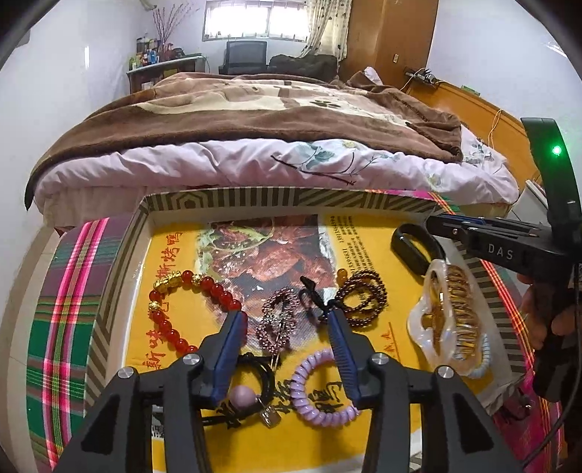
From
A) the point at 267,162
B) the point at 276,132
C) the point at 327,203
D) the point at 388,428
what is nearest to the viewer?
the point at 388,428

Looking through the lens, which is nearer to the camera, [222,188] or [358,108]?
[222,188]

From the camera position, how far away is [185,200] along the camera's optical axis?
196 millimetres

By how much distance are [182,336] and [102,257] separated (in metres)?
0.13

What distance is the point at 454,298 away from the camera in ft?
0.40

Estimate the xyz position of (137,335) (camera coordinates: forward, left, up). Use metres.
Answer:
(0.126, 0.111, -0.069)

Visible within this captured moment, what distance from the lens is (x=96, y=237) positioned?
183 mm

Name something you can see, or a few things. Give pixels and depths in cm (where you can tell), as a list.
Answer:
- purple coil tie (320, 390)
- red bead bracelet (178, 311)
- pink bead (249, 390): 10.4 cm
- rhinestone hair clip (277, 324): 14.7 cm
- brown bead bracelet (361, 296)
- yellow-lined tray (290, 197): 21.6 cm

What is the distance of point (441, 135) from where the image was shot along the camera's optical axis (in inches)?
33.14

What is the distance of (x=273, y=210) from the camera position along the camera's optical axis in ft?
0.72

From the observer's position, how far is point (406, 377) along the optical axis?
0.06 meters

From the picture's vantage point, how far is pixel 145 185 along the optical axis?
0.42m

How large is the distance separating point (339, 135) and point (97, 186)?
2.022 feet

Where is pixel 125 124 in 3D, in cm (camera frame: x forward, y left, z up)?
(47.0, 46.5, 33.4)

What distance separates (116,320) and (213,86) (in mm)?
1101

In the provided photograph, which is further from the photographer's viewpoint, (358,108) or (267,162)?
(358,108)

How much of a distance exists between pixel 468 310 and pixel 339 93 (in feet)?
4.74

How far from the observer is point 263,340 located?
137mm
